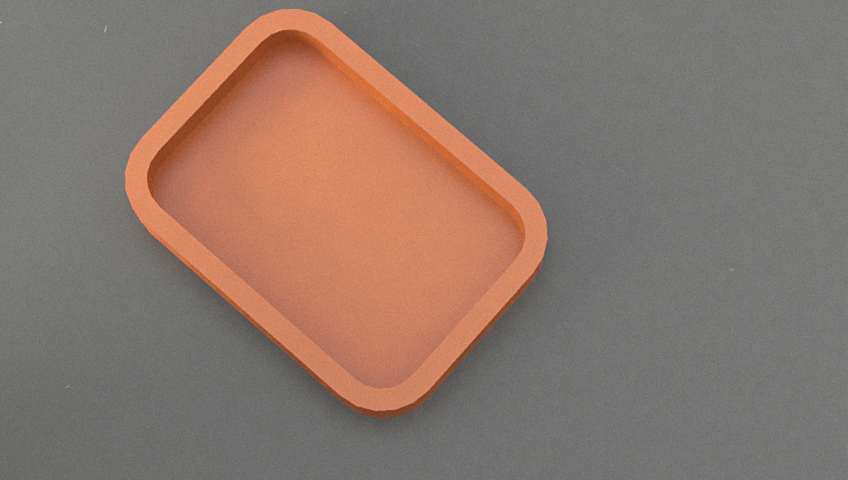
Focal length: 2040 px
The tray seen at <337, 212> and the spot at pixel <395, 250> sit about 23 millimetres from each other.
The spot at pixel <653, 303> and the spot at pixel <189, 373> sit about 150 millimetres from each other.
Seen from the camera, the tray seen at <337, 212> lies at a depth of 660 millimetres.
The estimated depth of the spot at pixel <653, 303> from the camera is 656 millimetres.
